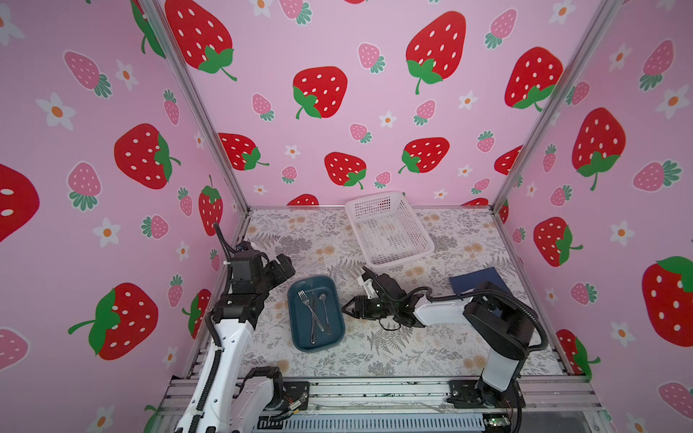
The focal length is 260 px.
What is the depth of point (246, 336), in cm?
50.8
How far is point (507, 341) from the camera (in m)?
0.471
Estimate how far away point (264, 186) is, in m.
1.194
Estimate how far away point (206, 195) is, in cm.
97.6
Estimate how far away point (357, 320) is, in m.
0.900
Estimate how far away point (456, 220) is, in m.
1.201
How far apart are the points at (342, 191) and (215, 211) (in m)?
0.528
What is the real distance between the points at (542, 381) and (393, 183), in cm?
86.8
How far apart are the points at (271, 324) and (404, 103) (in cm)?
88.8
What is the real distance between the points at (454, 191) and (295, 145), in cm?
73.9
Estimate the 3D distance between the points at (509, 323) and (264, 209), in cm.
107.8
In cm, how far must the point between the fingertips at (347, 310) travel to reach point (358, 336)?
9.3
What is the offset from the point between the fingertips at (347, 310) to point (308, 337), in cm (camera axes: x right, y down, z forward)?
-12.6, 8.7, -0.8
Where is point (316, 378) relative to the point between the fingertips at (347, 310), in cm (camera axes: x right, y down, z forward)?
-8.8, 17.9, -8.2
